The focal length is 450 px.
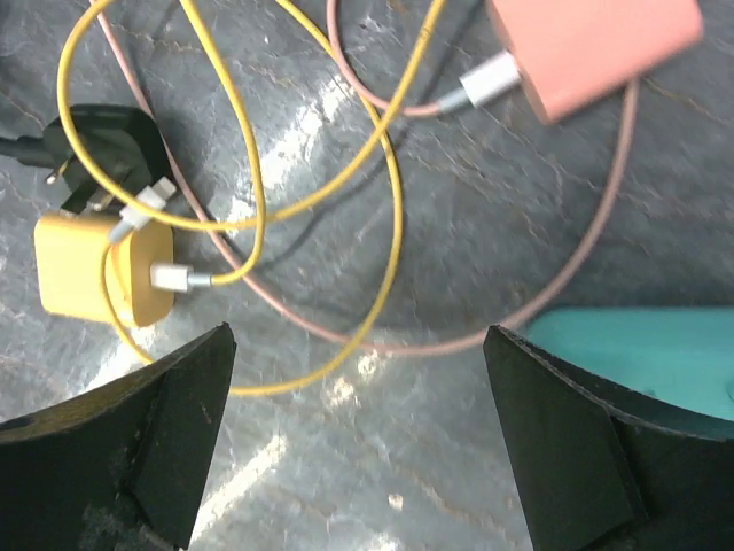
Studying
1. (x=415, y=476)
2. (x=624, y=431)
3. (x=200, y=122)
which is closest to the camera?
(x=624, y=431)

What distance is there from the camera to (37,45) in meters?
0.18

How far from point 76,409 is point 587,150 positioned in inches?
6.43

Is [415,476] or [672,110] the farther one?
[415,476]

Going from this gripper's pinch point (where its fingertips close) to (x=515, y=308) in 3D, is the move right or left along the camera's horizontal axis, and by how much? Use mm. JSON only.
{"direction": "right", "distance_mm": 59}

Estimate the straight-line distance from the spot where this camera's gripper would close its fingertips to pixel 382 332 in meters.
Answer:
0.04

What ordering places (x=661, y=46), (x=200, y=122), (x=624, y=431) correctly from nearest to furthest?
(x=624, y=431)
(x=661, y=46)
(x=200, y=122)

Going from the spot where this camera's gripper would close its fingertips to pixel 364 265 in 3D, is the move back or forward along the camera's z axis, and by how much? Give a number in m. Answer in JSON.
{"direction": "forward", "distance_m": 0.029}

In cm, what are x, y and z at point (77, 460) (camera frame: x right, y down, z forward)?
(-4.4, 2.8, 6.9)

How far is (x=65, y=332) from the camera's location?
21.3 cm

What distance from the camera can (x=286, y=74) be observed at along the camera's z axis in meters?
0.17

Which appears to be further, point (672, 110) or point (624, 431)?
point (672, 110)

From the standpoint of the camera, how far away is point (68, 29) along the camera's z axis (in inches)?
6.93

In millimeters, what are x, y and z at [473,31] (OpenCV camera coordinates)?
(37, -83, 151)

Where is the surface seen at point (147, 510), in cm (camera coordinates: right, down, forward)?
(-4.5, 4.8, 9.1)

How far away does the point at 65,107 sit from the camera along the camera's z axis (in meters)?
0.15

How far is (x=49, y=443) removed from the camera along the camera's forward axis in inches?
2.49

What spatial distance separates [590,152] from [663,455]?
0.388ft

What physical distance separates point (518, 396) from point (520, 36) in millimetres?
100

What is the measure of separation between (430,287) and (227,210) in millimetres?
88

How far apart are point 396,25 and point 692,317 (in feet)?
0.45

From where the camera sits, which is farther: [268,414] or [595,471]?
[268,414]

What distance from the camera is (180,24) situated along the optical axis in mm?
168

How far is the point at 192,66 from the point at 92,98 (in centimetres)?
4.7

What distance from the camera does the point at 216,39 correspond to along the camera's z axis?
0.17 meters

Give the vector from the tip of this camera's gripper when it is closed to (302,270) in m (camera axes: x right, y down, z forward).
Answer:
(-0.024, -0.023, 0.034)

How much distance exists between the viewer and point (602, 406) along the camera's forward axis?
8.3cm
